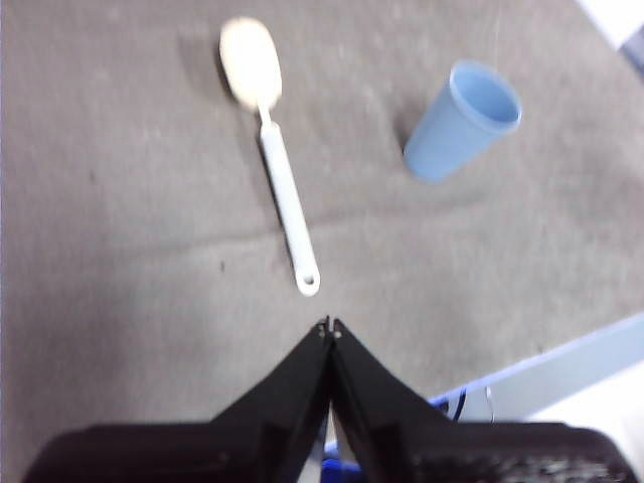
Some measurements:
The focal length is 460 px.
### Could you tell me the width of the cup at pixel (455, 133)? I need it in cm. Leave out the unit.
7.1

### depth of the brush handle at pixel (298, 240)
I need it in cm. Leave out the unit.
38.5

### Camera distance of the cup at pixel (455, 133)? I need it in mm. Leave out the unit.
439

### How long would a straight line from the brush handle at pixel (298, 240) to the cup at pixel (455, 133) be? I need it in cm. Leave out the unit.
18.7

